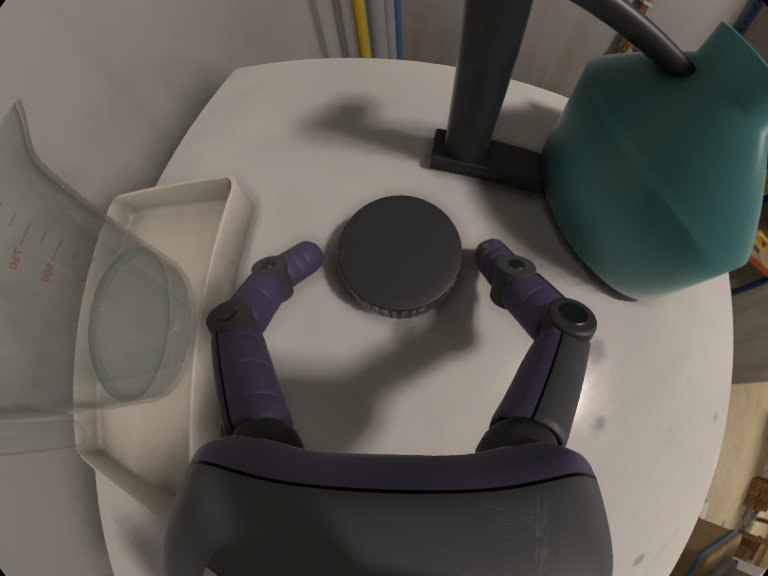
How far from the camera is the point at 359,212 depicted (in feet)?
0.45

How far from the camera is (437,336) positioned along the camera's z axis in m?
0.14

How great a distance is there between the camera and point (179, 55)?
16.7 centimetres

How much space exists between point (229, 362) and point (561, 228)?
169 mm

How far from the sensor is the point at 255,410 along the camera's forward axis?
59mm

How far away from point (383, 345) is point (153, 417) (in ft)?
0.54

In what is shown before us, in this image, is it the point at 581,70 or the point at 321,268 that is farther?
the point at 581,70

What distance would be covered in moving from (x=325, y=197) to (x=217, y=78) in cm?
26.1

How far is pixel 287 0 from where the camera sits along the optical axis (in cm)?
26.6

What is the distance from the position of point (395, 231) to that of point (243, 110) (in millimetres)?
192

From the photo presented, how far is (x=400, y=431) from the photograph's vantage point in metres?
0.13

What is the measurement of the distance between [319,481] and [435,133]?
0.18 metres

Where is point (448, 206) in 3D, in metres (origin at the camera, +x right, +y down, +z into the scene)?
(0.037, -0.047, 0.158)

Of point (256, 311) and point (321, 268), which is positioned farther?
point (321, 268)

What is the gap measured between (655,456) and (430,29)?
45.35 inches

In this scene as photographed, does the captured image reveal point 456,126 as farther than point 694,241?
Yes

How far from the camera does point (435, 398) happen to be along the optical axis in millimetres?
132

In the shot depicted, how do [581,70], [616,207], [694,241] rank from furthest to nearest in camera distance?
[581,70] > [616,207] > [694,241]

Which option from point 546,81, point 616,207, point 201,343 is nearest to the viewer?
point 616,207

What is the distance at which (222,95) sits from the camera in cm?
20.8

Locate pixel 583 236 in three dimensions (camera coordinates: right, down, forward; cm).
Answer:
(10.5, -2.7, 12.5)

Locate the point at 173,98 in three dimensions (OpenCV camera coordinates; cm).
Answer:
(-21.3, -19.2, 18.9)

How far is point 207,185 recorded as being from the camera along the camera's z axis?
14.6 cm
